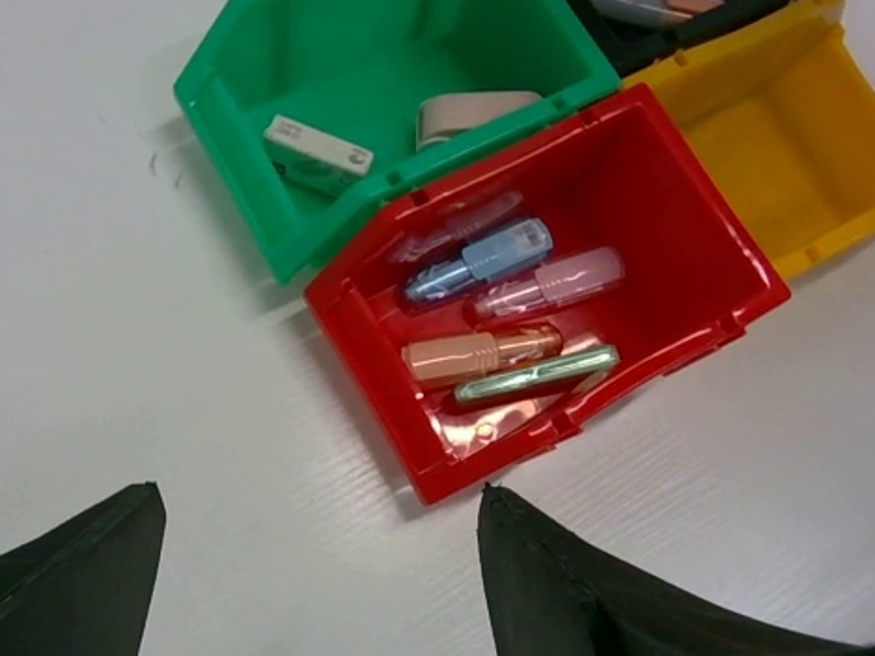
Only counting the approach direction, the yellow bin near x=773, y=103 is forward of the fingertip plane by thirty-four centimetres.
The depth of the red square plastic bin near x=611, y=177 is thirty-seven centimetres.
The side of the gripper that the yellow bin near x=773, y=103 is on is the right.
